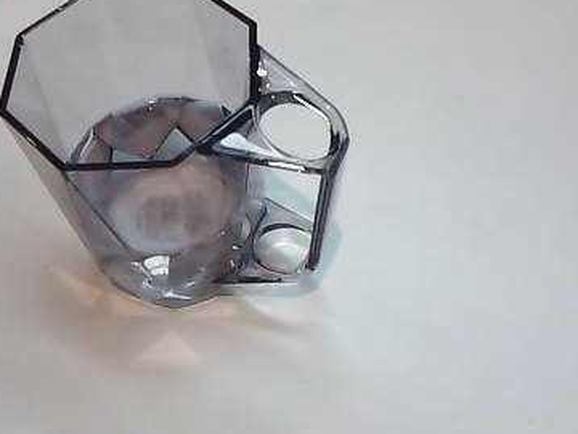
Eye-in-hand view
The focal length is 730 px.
> I need to know which is nearer the camera, the spot at [559, 188] or the spot at [317, 166]. Answer in a sentence.
Of the spot at [559, 188] and the spot at [317, 166], the lower depth value goes to the spot at [317, 166].
> I need to know which is nearer the camera, the spot at [463, 184] or the spot at [228, 98]. Answer in a sentence.
Of the spot at [463, 184] and the spot at [228, 98], the lower depth value goes to the spot at [228, 98].
> I need to know which is nearer the camera, the spot at [344, 66] or the spot at [577, 367]. Answer in a sentence.
Of the spot at [344, 66] and the spot at [577, 367], the lower depth value goes to the spot at [577, 367].
> Please tell me the depth of the spot at [373, 378] as seen from the camera. (Unit: centimeters) Answer in a sentence.
Along the camera's viewing axis, the spot at [373, 378] is 26.8cm out.
> Roughly how far is the spot at [344, 66] from the spot at [317, 166] in the actual scene in centimeters? Answer in a sentence.
The direct distance between the spot at [344, 66] and the spot at [317, 166] works out to 15.9cm.
> If you stretched a string from the spot at [373, 378] straight to the spot at [463, 184], how long would it be in centimeters? Answer in a sentence.
The spot at [463, 184] lies at a distance from the spot at [373, 378] of about 9.5cm.
